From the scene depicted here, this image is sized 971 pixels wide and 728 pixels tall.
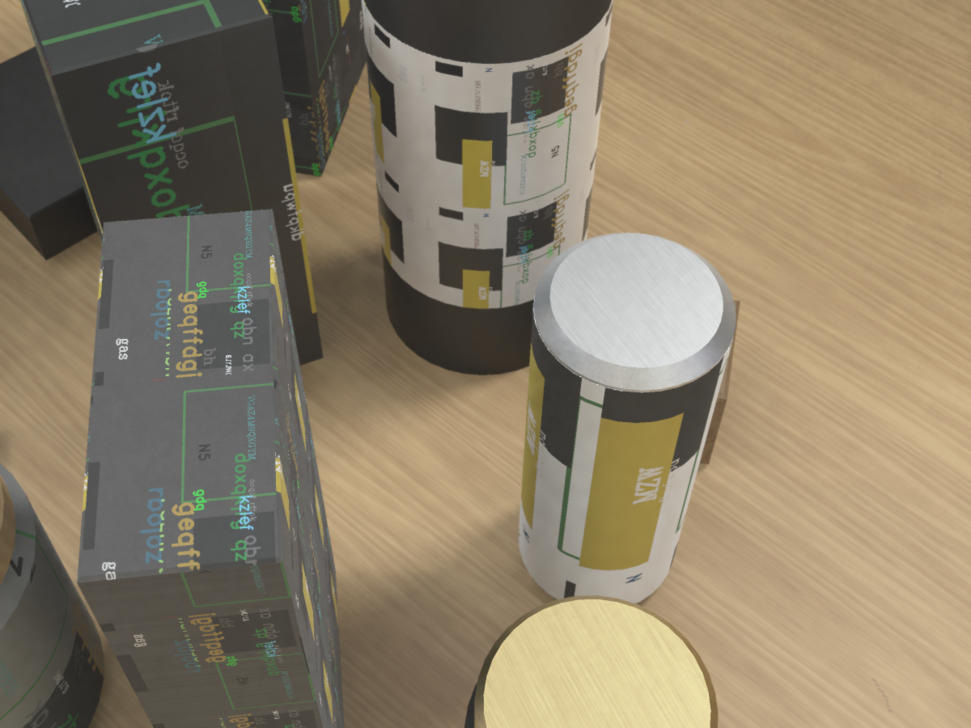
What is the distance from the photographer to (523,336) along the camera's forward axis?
1.552 ft

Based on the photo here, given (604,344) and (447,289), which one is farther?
(447,289)

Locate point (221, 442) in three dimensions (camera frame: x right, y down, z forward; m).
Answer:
(-0.052, 0.015, 0.257)

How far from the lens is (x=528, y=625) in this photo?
30.5 cm

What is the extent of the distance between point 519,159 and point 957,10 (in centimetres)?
32.5

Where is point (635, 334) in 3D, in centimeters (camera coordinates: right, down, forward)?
(3.8, -0.8, 33.0)

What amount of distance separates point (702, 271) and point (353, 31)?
271 mm

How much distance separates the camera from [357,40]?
1.861 ft

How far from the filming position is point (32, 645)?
1.144ft

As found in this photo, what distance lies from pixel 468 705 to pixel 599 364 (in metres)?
0.090

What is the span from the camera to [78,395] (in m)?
0.480

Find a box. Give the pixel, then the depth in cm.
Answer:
(179, 118), 37.5 cm

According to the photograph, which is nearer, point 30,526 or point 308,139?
point 30,526

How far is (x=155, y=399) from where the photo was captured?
0.263 m

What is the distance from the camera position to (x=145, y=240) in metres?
0.288

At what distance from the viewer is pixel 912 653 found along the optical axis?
0.423 meters

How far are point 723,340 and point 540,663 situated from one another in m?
0.095
